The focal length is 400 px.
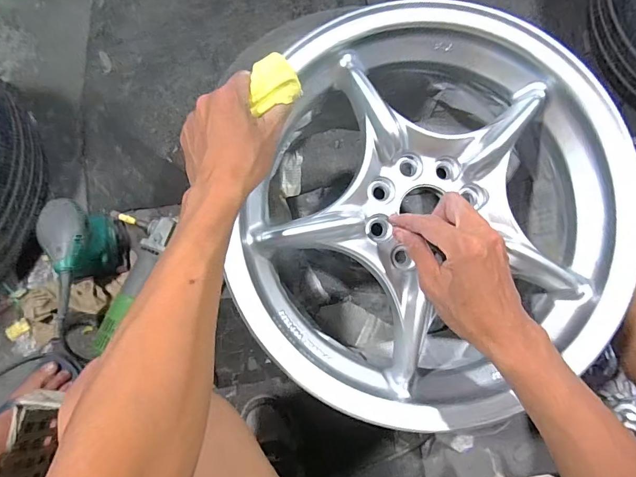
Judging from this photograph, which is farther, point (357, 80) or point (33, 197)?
point (33, 197)

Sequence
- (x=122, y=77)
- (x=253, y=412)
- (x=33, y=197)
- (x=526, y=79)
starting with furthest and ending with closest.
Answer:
(x=122, y=77)
(x=33, y=197)
(x=253, y=412)
(x=526, y=79)

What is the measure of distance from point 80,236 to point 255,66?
0.43m

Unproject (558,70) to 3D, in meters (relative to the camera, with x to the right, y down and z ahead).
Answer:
(0.240, -0.168, 0.409)

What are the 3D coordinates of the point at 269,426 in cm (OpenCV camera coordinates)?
(-7.4, 28.9, 61.4)

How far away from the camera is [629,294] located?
1.303 feet

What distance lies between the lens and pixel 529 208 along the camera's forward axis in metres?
0.54

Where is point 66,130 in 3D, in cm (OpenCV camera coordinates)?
(-53.5, -23.0, 86.5)

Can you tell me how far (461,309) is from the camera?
336mm

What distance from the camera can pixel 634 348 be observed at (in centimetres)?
52.3

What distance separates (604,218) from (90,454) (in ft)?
1.57

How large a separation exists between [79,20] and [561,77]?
0.94 m

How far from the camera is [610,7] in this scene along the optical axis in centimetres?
77.3

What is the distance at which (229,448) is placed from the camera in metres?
0.33

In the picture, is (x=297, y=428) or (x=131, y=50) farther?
(x=131, y=50)

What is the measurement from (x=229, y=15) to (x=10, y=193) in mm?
561

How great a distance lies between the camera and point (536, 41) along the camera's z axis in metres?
0.40

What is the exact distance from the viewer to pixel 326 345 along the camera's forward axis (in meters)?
0.41

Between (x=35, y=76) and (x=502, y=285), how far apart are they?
961 millimetres

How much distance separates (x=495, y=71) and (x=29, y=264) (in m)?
0.80

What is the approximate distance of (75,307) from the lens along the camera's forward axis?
0.68 m

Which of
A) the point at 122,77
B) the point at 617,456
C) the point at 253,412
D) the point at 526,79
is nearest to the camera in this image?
the point at 617,456

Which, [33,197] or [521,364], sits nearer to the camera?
[521,364]
